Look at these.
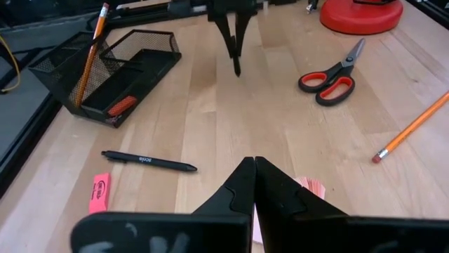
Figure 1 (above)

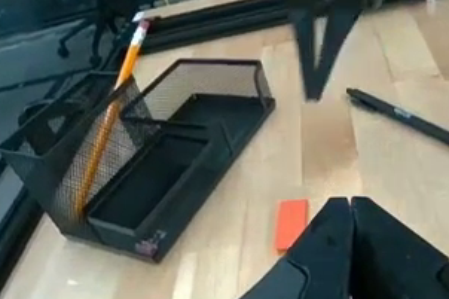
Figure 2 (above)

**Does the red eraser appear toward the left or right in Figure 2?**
right

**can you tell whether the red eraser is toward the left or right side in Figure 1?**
left

